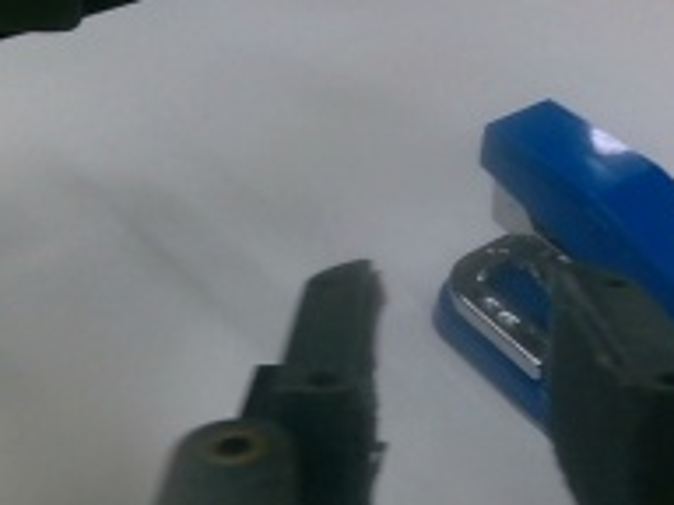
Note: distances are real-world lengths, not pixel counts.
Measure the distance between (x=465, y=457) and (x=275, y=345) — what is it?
6.8 cm

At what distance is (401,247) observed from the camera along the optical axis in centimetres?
25.4

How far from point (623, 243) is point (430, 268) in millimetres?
87

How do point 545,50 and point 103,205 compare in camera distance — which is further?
point 545,50

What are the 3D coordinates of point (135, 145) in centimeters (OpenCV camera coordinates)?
(-8.5, -4.5, 33.4)

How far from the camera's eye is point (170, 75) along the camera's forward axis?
0.389 m

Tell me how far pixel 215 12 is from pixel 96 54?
7.6 centimetres

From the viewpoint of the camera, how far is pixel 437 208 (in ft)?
0.886

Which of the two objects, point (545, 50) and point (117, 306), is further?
point (545, 50)

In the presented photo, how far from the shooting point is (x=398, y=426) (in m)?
0.195

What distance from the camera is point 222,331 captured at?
0.233 m

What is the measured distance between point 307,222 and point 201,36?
19.6 cm

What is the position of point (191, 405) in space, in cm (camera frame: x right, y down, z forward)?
(-3.9, 4.2, 21.0)

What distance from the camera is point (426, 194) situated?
278 mm

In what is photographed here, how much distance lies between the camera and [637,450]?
69 millimetres

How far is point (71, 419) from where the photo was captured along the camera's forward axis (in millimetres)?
212

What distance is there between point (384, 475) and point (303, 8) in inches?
12.82

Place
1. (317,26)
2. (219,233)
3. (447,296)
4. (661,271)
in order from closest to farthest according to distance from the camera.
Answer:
(661,271)
(447,296)
(219,233)
(317,26)

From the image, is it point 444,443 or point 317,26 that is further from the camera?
point 317,26

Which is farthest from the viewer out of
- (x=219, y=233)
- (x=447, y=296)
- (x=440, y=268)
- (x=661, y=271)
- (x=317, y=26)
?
(x=317, y=26)

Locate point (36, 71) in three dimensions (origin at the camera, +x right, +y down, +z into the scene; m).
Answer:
(-0.154, -0.093, 0.408)

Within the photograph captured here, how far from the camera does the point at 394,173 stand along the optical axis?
29.2cm

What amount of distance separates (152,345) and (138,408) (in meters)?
0.024
